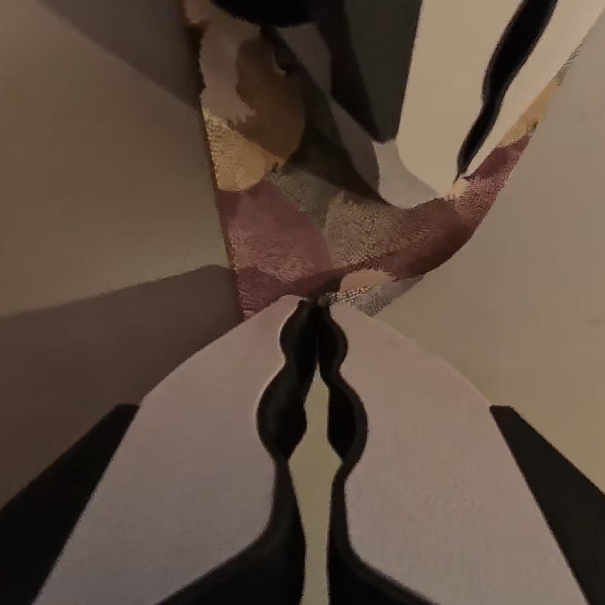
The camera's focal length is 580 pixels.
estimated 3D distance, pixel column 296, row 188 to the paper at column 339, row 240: 1.8 cm
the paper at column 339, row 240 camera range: 15.5 cm
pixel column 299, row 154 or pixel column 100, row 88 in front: Pixel column 100, row 88
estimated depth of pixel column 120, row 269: 13.1 cm
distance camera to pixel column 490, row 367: 18.4 cm
